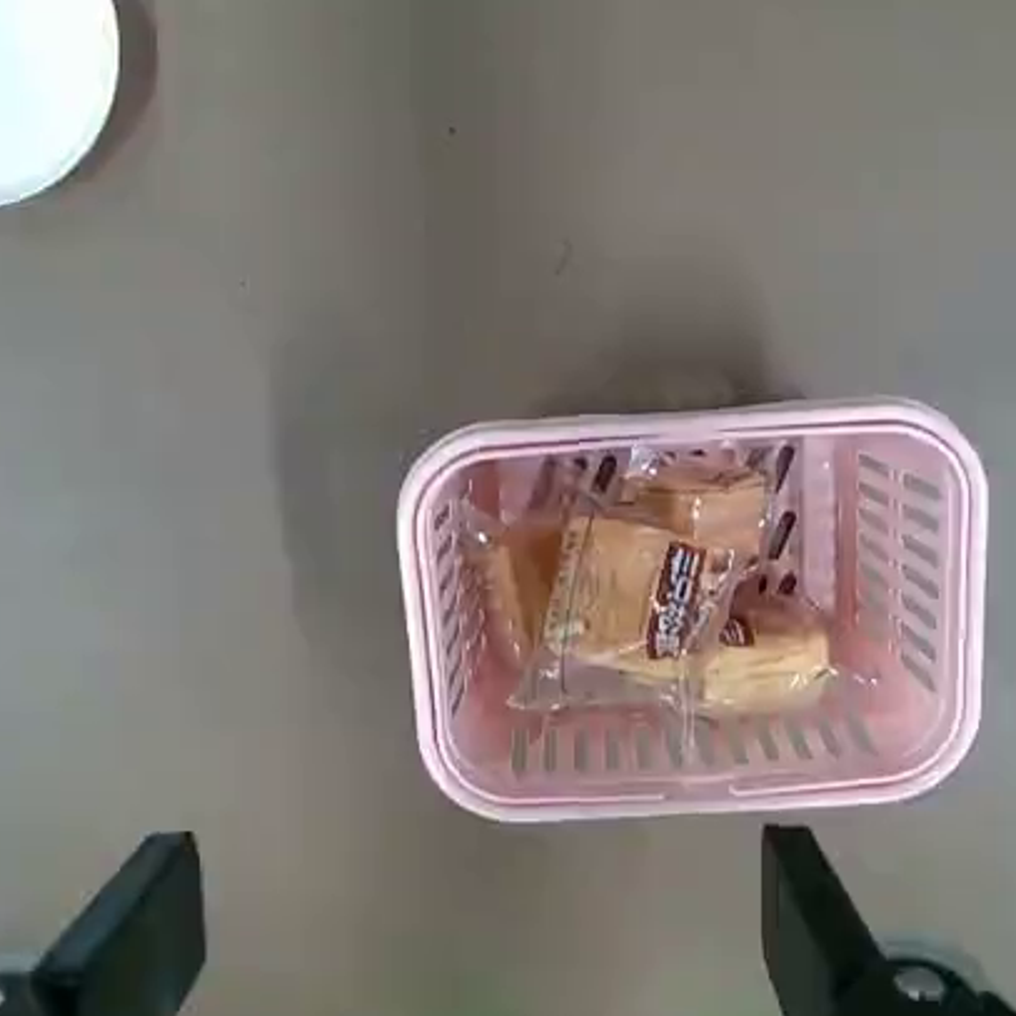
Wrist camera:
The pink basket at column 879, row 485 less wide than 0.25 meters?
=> Yes
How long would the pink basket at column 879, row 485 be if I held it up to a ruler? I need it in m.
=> 0.265
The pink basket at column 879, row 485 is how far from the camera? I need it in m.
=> 0.530
